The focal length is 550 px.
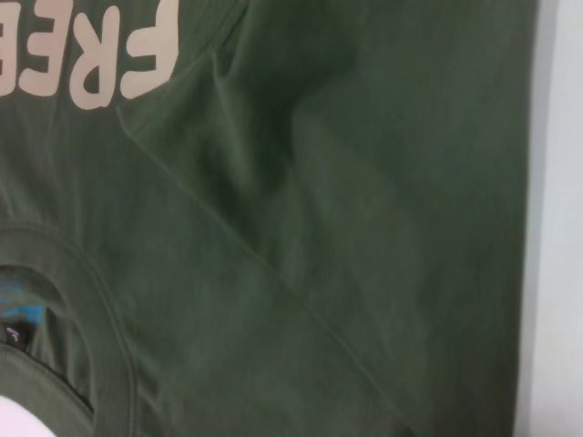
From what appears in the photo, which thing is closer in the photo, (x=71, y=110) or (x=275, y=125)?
(x=275, y=125)

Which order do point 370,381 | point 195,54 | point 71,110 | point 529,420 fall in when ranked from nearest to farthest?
1. point 529,420
2. point 370,381
3. point 195,54
4. point 71,110

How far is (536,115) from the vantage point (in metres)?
0.19

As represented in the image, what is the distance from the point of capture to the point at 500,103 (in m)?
0.19

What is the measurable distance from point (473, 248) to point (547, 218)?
0.083 ft

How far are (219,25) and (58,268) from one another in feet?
0.48

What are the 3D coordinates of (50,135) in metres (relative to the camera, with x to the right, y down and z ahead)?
(-0.131, -0.046, 0.296)

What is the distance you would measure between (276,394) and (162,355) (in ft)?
0.20

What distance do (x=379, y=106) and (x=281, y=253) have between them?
7.0 cm

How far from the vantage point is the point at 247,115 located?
21.6 centimetres

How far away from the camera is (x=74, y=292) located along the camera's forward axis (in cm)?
28.0

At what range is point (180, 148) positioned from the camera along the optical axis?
9.22 inches

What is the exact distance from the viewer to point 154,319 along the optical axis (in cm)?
25.6

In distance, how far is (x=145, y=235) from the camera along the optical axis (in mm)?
262

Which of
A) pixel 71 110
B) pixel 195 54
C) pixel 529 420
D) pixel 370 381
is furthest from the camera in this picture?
pixel 71 110

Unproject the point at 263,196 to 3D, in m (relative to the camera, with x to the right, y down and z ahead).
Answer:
(-0.014, -0.010, 0.230)

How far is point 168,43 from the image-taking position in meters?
0.26

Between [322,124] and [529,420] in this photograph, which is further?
[322,124]

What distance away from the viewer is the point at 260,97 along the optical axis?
214mm

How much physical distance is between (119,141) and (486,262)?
0.18 m

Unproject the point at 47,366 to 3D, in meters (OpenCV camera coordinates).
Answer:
(-0.128, 0.075, 0.288)

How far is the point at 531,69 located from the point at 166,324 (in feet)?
0.60
